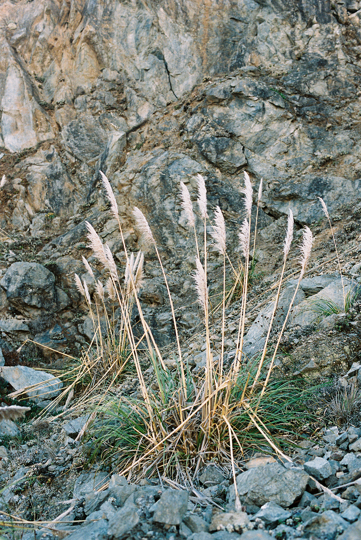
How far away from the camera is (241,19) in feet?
39.3

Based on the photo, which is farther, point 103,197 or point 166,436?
point 103,197

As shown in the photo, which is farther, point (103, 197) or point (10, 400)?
point (103, 197)

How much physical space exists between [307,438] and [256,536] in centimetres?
132

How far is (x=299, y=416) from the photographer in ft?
10.8

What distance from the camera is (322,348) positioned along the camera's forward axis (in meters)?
3.95

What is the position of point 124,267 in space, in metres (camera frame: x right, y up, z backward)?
(-1.56, 0.08, -10.02)

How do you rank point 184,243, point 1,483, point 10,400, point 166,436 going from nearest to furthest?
point 166,436 < point 1,483 < point 10,400 < point 184,243

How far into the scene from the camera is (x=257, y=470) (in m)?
2.44

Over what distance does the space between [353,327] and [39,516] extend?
3628 millimetres

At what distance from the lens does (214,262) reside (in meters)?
9.48

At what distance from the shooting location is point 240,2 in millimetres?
12016

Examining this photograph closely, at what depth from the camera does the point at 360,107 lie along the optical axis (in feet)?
33.1

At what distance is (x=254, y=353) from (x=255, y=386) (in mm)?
1397

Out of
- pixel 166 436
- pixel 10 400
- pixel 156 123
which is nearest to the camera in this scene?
pixel 166 436

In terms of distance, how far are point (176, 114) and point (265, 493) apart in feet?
36.9

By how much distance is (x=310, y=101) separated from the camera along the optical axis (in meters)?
10.5

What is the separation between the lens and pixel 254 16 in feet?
38.8

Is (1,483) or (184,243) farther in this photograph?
(184,243)

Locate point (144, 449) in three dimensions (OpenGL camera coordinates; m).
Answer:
(-0.30, -1.49, -2.98)

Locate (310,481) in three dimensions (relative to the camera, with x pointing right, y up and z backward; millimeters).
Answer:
(872, -1415, -2398)

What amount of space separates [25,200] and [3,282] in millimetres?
3760

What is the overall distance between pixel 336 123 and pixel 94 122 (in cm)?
810
